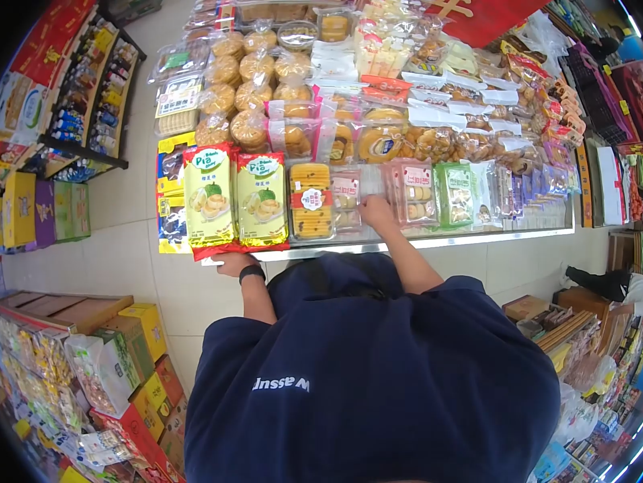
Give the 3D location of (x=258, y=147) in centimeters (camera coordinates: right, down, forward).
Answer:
(-16.3, -24.0, 58.7)

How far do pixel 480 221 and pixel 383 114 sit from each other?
1.317ft

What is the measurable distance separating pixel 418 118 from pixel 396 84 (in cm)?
11.5

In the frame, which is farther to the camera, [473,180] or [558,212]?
[558,212]

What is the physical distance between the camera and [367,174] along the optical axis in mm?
703

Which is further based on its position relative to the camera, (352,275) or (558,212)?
(558,212)

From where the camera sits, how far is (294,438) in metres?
0.163

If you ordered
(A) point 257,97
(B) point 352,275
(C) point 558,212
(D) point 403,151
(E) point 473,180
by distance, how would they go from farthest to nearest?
1. (C) point 558,212
2. (D) point 403,151
3. (E) point 473,180
4. (A) point 257,97
5. (B) point 352,275

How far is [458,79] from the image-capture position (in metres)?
0.544

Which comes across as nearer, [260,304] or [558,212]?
[260,304]

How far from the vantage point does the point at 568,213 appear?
748mm

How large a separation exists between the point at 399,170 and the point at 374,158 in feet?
0.312

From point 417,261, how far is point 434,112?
0.401 metres

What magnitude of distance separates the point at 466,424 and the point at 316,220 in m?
0.530

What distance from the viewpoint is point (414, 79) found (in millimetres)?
523

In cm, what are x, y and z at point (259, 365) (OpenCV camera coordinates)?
(-7.6, 14.7, 26.2)

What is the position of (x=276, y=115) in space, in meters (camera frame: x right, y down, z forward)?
(-0.108, -0.292, 0.512)

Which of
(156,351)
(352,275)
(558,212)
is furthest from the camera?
(156,351)

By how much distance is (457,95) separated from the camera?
0.547 m

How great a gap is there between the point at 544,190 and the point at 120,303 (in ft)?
7.545

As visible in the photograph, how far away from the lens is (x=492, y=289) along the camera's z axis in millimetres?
1525

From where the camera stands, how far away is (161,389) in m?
1.108

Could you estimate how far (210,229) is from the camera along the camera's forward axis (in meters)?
0.481
